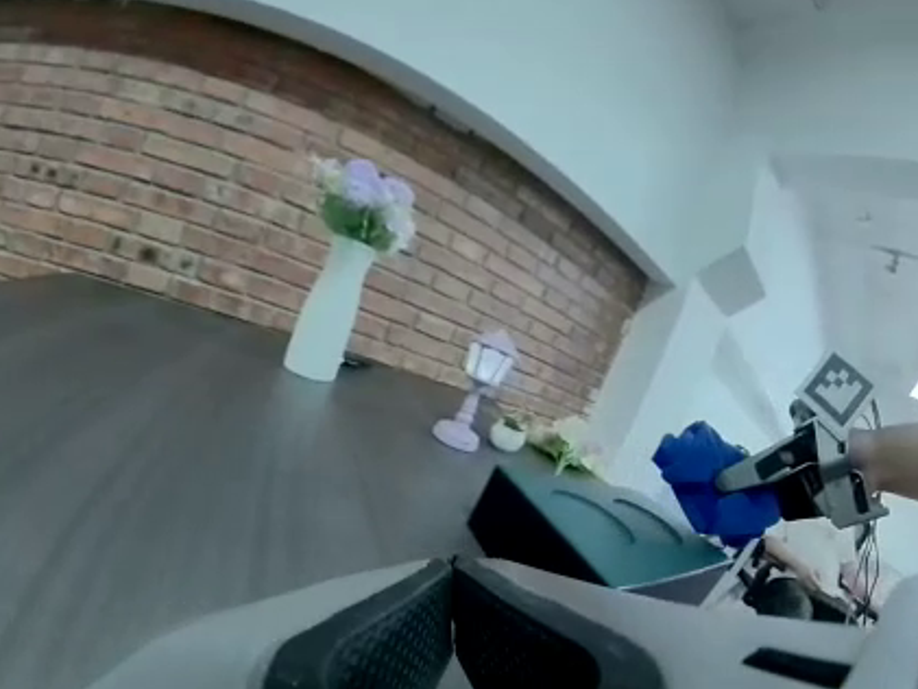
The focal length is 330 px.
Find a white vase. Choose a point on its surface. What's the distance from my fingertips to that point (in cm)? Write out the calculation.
Where the fingertips would meet: at (457, 546), depth ≈ 11.0 cm
White vase: at (325, 323), depth ≈ 50.2 cm
Ahead = object depth - fingertip depth = 50.2 - 11.0 = 39.2 cm
Right of the fingertips ≈ -18.2 cm
Down from the fingertips ≈ -16.8 cm
Straight-line distance = √(ahead² + right² + down²) = √(39.2² + (-18.2)² + (-16.8)²) = 46.4 cm
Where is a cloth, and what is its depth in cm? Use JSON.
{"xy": [687, 458], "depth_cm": 29.5}
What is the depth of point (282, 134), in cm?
58.8
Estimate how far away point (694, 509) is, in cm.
29.2
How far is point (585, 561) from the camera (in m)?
0.177
